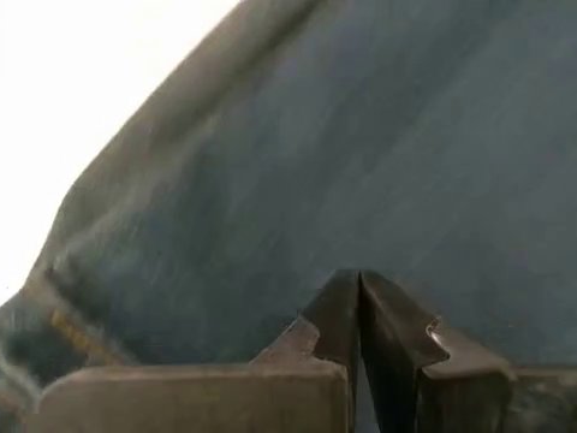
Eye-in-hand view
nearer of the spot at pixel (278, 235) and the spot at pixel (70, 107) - the spot at pixel (278, 235)
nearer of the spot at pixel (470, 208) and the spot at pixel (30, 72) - the spot at pixel (470, 208)
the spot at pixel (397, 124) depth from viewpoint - 5.7 in
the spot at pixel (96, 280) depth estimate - 5.6 in
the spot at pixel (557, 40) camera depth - 5.5 in
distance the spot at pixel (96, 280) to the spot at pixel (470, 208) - 5.5 in
